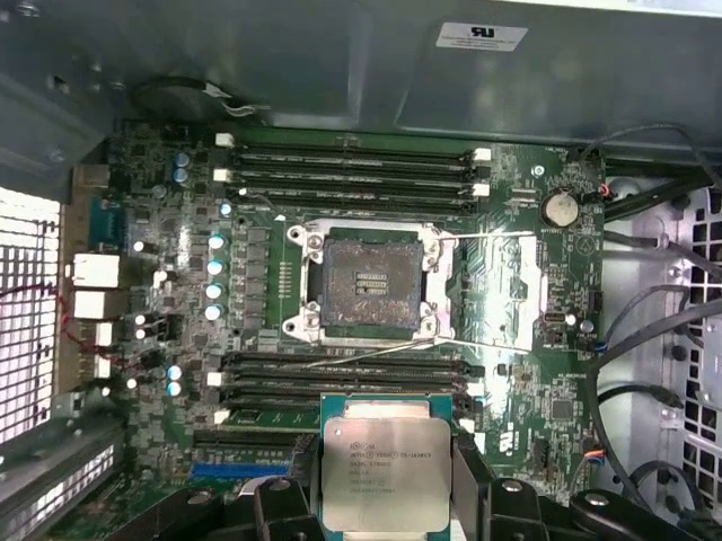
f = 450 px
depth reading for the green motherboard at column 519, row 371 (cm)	27
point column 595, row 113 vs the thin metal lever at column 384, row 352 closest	point column 595, row 113
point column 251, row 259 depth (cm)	27
